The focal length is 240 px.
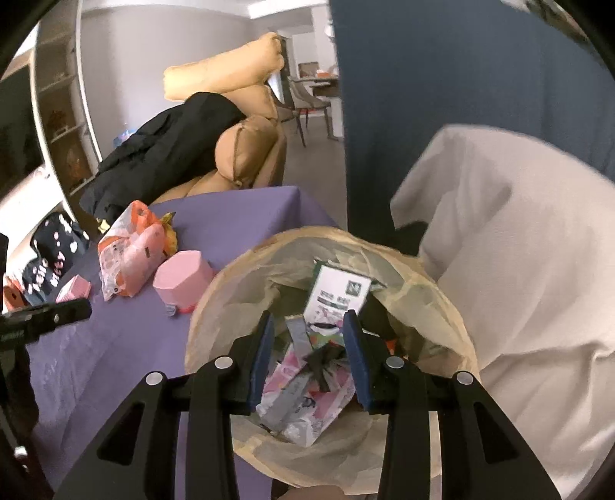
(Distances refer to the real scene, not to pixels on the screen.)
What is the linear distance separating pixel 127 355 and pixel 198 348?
10.7 centimetres

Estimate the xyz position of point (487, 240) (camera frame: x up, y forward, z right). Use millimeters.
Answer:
(13, 138, 132)

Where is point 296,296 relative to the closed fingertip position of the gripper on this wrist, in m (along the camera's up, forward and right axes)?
(-0.004, 0.126, -0.014)

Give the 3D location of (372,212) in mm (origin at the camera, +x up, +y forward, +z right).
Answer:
(89, 440, 124)

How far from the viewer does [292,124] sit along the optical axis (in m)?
2.902

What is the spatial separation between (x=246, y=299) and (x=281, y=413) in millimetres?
113

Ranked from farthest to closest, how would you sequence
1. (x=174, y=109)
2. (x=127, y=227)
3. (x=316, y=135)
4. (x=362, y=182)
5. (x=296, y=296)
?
(x=316, y=135), (x=174, y=109), (x=362, y=182), (x=127, y=227), (x=296, y=296)

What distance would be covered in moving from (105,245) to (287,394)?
1.168 feet

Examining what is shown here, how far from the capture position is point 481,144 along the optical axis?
16.6 cm

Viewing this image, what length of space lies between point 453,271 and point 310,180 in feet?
5.912

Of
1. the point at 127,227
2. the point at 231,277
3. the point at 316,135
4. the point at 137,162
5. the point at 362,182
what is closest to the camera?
the point at 231,277

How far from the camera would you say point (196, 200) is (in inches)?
17.43

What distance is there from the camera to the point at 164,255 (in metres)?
0.276

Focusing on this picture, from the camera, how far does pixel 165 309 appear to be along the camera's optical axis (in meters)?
0.213

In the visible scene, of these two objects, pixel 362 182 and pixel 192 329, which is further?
pixel 362 182

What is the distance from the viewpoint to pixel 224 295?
200 mm

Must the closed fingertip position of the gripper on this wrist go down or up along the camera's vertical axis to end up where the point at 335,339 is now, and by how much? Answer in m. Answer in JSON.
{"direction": "down", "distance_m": 0.031}

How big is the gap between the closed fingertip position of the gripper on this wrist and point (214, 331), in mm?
96

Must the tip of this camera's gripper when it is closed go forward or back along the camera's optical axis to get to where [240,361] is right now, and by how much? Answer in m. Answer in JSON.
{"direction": "back", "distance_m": 0.050}

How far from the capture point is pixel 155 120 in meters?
0.695

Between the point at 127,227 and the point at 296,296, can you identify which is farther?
the point at 127,227

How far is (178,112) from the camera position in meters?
0.696

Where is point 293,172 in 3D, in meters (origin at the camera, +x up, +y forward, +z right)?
(0.783, 2.049, -0.126)

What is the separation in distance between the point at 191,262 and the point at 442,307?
247 millimetres

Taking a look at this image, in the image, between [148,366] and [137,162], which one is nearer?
[148,366]

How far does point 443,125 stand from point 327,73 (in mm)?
2729

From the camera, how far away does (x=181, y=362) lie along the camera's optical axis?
172 millimetres
